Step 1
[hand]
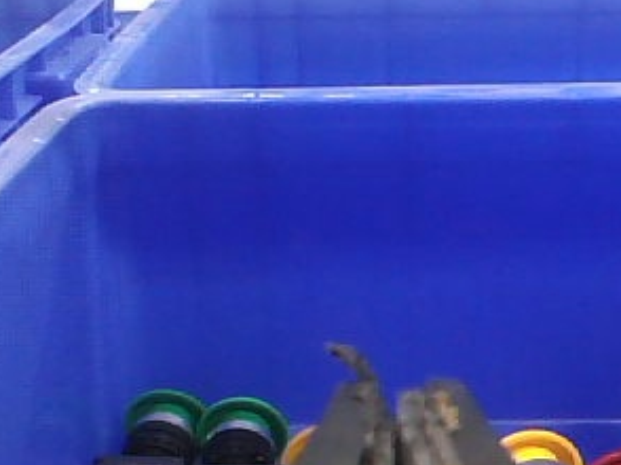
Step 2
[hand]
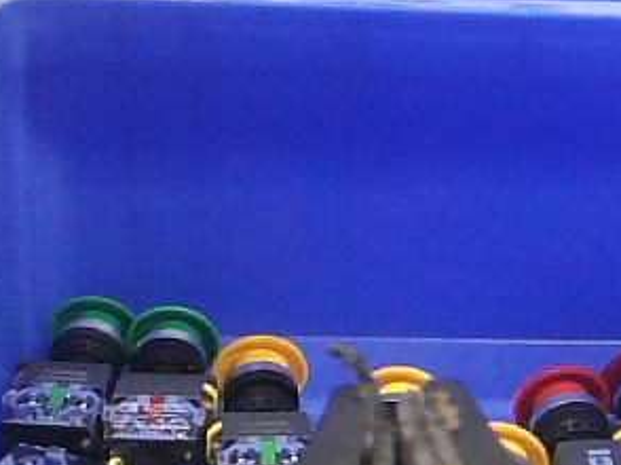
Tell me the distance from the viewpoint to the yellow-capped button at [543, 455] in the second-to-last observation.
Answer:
Approximately 36.4 cm.
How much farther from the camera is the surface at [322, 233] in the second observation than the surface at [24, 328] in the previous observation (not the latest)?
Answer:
9.8 cm.
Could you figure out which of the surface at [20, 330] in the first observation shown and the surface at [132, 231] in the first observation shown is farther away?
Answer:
The surface at [132, 231] in the first observation shown.
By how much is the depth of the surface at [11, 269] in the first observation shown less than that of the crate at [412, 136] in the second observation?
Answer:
8.6 cm.
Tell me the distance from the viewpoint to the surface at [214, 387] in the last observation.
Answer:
Approximately 40.7 cm.
